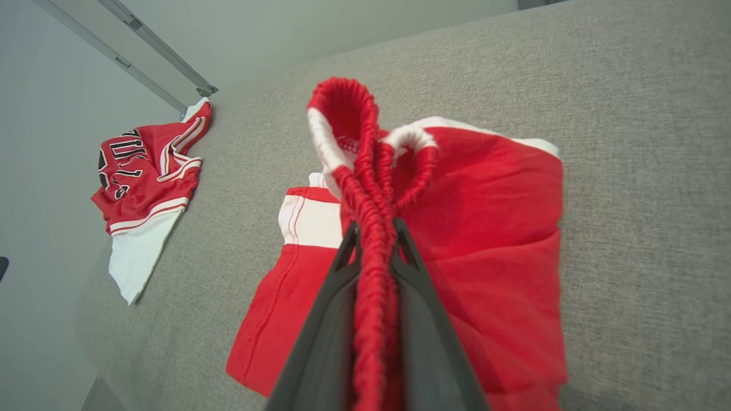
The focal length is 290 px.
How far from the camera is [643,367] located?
111 mm

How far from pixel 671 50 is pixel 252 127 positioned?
36.7 centimetres

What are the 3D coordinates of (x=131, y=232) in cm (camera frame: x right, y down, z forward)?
(-29.5, 3.4, 36.1)

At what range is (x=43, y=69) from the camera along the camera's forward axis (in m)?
0.577

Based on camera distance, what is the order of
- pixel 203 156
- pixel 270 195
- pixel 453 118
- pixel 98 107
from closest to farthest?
pixel 453 118
pixel 270 195
pixel 203 156
pixel 98 107

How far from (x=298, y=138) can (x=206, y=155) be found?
0.163m

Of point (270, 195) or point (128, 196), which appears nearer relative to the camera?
point (270, 195)

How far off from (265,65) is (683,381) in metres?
0.847

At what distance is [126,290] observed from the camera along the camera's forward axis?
0.316m

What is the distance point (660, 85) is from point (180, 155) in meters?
0.471

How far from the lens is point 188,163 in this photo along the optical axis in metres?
0.358

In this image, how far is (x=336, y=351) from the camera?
0.062m

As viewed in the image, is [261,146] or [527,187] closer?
[527,187]

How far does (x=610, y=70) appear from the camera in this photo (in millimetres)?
174

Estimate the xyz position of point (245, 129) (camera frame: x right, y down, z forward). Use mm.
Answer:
(-147, -93, 355)

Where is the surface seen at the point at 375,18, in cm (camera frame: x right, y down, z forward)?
(2.0, -35.9, 54.9)

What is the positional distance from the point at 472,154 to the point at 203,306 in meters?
0.245

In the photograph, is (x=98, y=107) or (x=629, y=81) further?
(x=98, y=107)

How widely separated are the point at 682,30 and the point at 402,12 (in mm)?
456

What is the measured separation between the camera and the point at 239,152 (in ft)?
1.094

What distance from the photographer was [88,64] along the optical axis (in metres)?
0.638

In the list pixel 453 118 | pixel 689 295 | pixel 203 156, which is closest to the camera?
pixel 689 295

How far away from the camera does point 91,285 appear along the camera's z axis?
39.2cm
